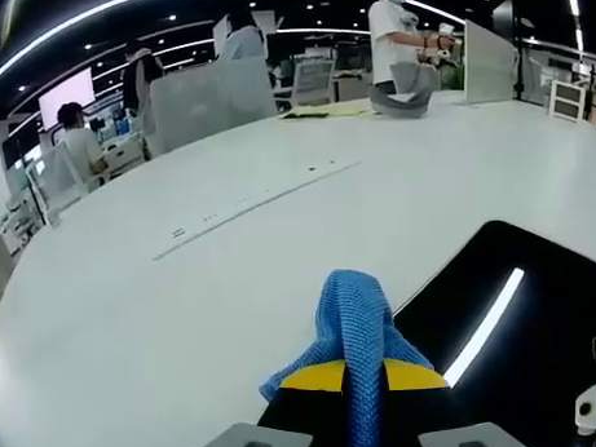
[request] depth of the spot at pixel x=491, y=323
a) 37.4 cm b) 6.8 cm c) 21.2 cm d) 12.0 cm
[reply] d
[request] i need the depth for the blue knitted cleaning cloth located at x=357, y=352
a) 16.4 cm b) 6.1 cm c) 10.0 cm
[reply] c
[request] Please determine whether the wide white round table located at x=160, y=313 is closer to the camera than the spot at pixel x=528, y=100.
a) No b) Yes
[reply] b
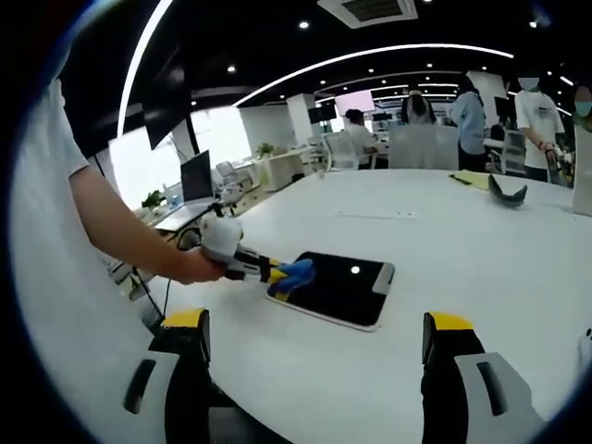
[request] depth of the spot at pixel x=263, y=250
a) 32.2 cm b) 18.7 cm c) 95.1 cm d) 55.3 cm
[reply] d
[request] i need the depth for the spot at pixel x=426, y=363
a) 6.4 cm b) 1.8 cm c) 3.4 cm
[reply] a
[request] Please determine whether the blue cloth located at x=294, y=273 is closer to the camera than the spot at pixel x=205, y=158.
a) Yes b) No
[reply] a
